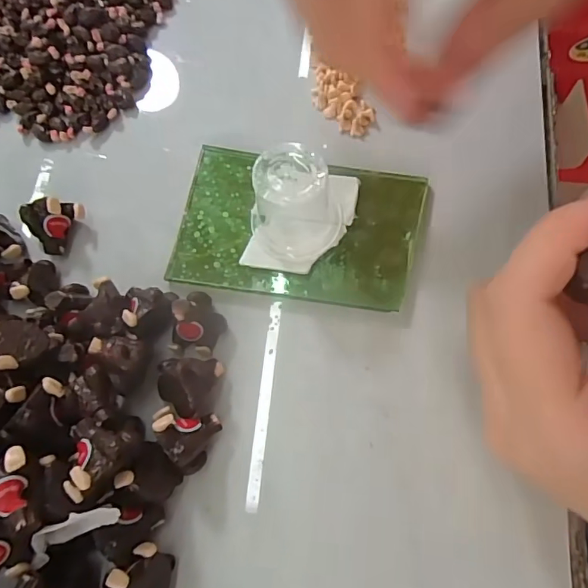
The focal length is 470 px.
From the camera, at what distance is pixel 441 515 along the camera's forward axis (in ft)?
0.556

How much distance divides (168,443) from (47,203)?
0.115 m

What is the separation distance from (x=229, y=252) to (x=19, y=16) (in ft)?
0.578

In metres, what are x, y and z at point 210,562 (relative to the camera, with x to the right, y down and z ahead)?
(-0.030, 0.097, 0.172)

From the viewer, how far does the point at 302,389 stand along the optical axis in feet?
0.628

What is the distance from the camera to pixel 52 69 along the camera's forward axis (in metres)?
0.236

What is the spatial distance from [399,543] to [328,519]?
0.026 m

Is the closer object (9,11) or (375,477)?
(375,477)

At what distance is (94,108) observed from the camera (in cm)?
23.5

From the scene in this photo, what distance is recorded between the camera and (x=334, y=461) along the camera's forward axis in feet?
0.594

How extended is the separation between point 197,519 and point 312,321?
0.087m

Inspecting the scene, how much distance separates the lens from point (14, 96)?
0.789 ft

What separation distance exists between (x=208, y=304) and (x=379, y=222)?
0.266 feet

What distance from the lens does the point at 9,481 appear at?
0.143 meters

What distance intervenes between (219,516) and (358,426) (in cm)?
6.2

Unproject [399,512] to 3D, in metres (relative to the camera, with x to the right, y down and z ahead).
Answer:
(0.038, 0.080, 0.173)

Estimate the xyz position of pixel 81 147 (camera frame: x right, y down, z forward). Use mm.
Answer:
(-105, -73, 235)

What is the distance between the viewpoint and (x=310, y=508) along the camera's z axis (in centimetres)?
17.7

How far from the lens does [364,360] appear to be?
19.3 centimetres

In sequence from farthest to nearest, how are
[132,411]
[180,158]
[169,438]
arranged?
1. [180,158]
2. [132,411]
3. [169,438]

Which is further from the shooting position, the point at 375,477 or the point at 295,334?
the point at 295,334

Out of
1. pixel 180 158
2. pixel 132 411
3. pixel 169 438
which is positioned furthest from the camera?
pixel 180 158

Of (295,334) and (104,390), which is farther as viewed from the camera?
(295,334)
